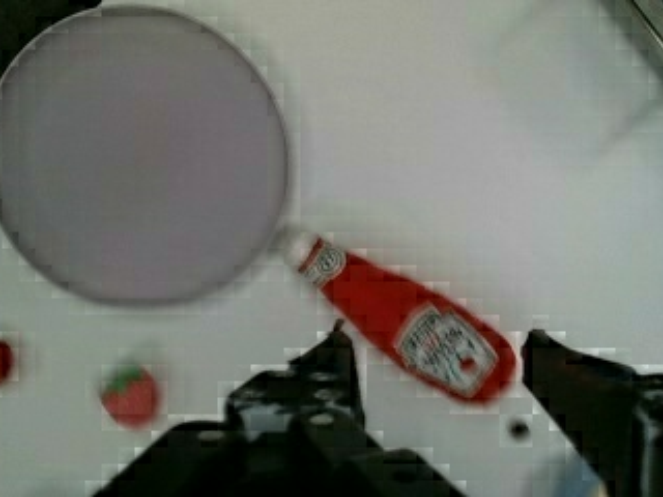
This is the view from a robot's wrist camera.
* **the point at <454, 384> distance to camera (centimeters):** 50
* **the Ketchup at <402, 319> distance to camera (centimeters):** 50
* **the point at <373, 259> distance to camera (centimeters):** 53
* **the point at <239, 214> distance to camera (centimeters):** 52
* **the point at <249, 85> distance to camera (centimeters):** 51
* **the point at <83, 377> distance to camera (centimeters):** 53
